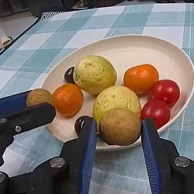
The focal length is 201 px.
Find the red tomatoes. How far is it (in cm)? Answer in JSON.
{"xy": [165, 92], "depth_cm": 19.9}
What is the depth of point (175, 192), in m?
0.066
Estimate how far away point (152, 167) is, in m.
0.084
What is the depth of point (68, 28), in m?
0.467
